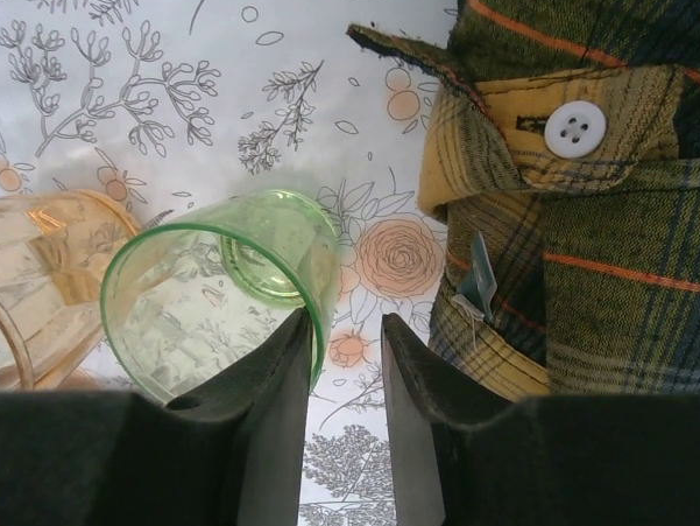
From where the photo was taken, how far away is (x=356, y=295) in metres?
0.216

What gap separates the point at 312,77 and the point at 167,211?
9.3cm

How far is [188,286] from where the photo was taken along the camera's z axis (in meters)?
0.178

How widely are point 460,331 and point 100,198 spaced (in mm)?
173

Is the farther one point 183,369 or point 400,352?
point 183,369

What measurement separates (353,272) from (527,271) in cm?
9.8

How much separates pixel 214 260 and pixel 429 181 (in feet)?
0.333

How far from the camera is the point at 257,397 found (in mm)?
78

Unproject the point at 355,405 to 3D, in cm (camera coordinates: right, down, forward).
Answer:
(0.3, 7.5, 24.2)

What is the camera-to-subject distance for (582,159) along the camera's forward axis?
0.322 ft

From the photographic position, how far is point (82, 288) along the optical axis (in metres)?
0.174

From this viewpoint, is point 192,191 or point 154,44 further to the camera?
point 192,191

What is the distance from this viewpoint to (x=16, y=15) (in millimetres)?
192

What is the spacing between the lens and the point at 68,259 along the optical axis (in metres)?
0.171

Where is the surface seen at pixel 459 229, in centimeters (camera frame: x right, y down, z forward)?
(3.4, -1.0, 14.0)

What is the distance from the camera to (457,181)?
118 mm

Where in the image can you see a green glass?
[211,286]

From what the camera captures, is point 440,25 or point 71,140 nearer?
point 440,25
